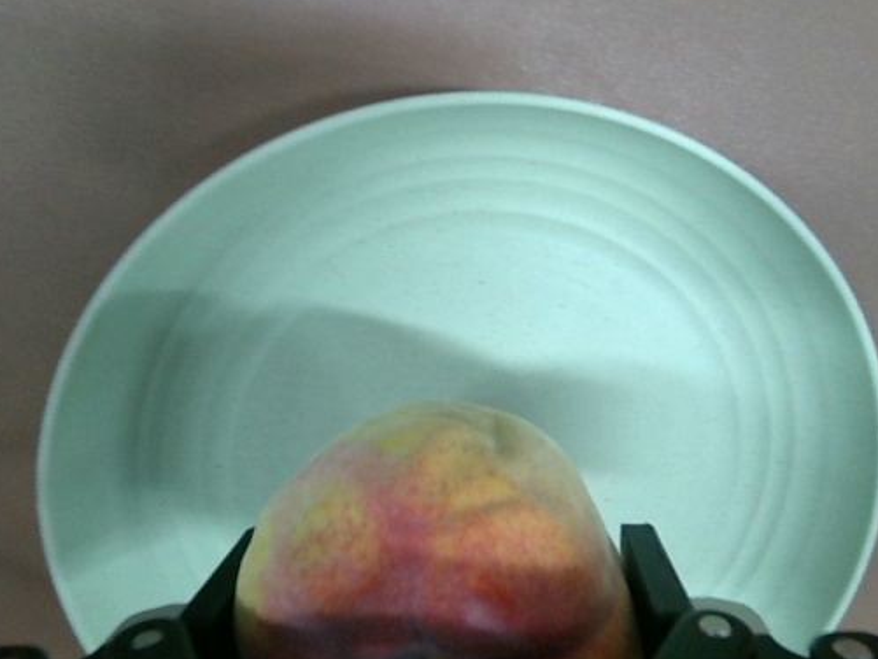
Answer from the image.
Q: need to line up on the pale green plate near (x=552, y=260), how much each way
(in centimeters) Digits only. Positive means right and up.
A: (2.6, 6.9)
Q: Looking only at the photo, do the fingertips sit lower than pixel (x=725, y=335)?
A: yes
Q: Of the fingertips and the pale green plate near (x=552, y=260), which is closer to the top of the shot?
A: the pale green plate near (x=552, y=260)
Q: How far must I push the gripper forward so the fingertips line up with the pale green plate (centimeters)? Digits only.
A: 2.2
